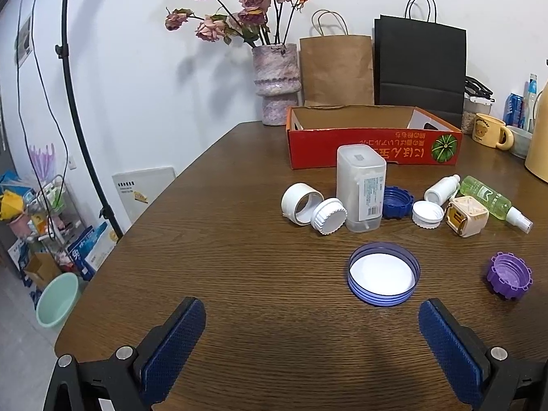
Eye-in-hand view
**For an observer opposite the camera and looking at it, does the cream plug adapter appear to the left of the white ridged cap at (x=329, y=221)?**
Yes.

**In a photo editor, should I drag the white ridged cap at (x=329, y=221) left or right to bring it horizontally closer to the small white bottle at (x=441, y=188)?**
Right.

